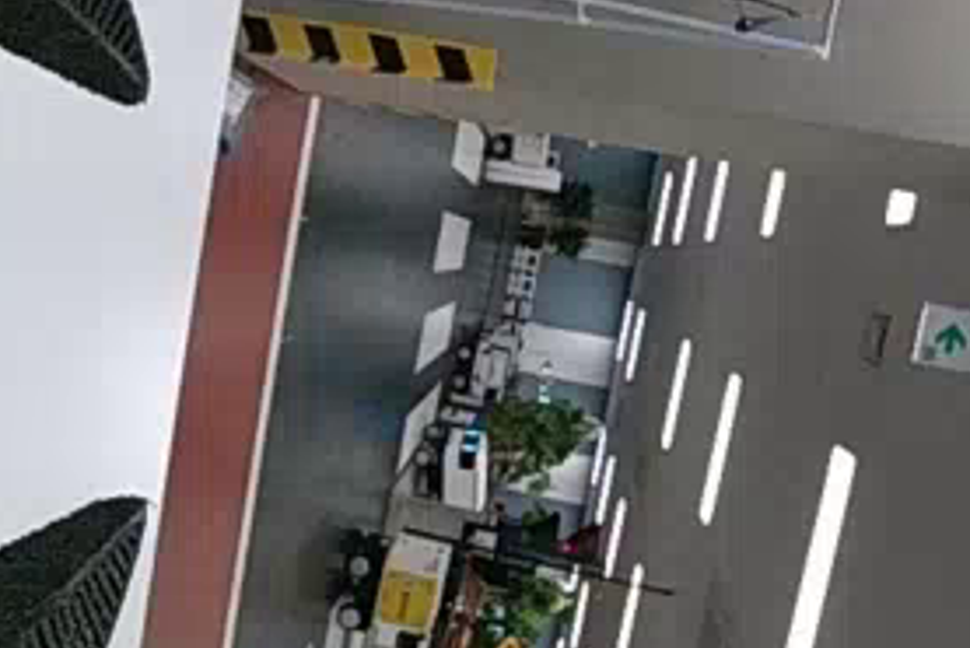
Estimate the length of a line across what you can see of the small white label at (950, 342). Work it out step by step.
True size: about 23.0 cm
Endpoints: (946, 370), (957, 308)
Size in pixels = sqrt((957 - 946)^2 + (370 - 308)^2) = 63 px
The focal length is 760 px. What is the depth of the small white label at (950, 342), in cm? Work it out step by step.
Depth = focal length * true size / size in pixels = 760 * 23.0 / 63 = 277.5 cm
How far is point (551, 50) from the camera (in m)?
2.000
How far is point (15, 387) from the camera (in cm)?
38.6
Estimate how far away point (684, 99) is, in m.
1.960
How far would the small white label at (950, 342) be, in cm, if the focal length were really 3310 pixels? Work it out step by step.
Depth = focal length * true size / size in pixels = 3310 * 23.0 / 63 = 1208.4 cm
